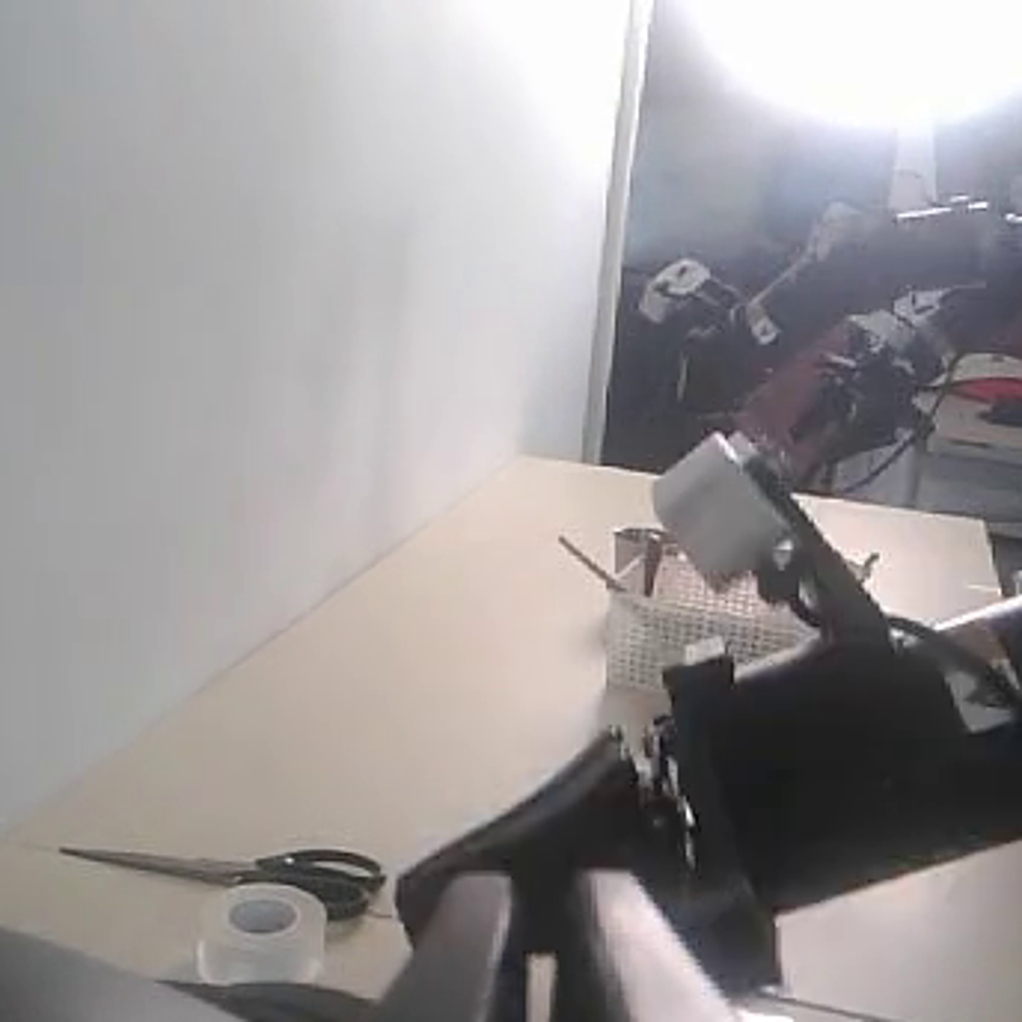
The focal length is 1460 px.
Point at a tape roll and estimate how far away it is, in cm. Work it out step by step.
Position in the image: (265, 934)
Endpoints: (203, 935), (325, 935)
Span in the image = 325 - 203 = 122 px
Actual span ≈ 6.2 cm
Distance from the camera = focal length * actual span / span in the image = 1460 * 6.2 / 122 = 74.2 cm
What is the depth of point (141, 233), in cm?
89.6
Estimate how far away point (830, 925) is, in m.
0.871
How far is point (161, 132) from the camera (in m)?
0.896
